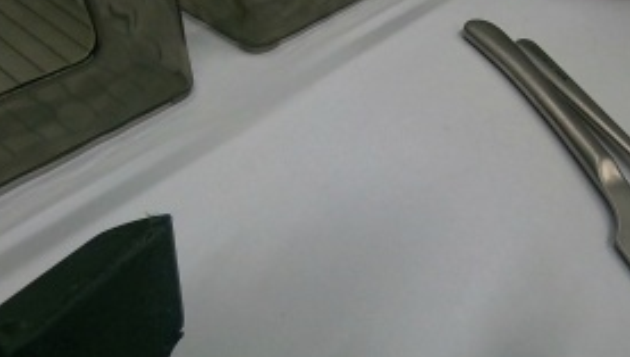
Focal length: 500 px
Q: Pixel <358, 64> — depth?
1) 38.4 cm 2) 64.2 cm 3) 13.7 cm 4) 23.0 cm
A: 4
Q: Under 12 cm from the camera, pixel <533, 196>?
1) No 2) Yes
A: 1
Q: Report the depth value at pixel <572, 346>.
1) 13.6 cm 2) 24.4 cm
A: 1
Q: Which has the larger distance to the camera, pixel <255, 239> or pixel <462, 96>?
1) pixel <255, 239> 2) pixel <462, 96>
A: 2
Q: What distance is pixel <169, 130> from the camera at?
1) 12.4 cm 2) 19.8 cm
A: 2
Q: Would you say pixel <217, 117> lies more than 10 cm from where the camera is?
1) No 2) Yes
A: 2
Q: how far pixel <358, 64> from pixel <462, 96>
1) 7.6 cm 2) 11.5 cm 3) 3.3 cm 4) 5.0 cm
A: 4
